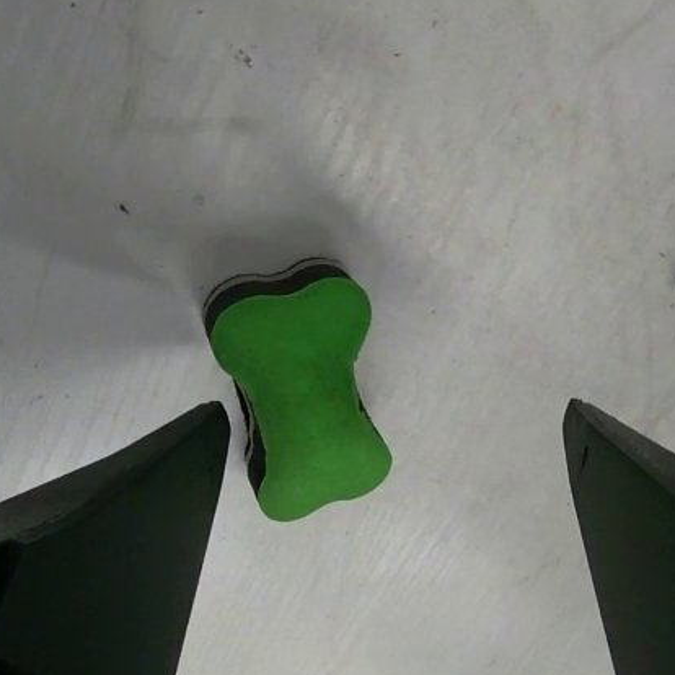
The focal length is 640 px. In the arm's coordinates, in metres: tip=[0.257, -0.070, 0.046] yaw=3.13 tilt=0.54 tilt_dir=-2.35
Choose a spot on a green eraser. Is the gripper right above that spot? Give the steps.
Green eraser: pixel (287, 331)
Where the gripper would land: (361, 368)
Offset right in the image ≈ -0.018 m
Offset up in the image ≈ 0.016 m
Image right, in the arm's axes = (cos(yaw), sin(yaw)) = (cos(3.13), sin(3.13)) = (-1.000, 0.012)
Image up, in the arm's axes = (-sin(yaw), cos(yaw)) = (-0.012, -1.000)
Move = offset right · image right + offset up · image up = -0.018 · (-1.000, 0.012) + 0.016 · (-0.012, -1.000) = (0.018, -0.016) m
Target = tip + move = (0.257, -0.070) + (0.018, -0.016) = (0.275, -0.086) m
Distance to move = √(0.018² + (-0.016)²) = 0.024 m
Lined up (within 0.02 m)? 0.024 ≥ 0.02, so no
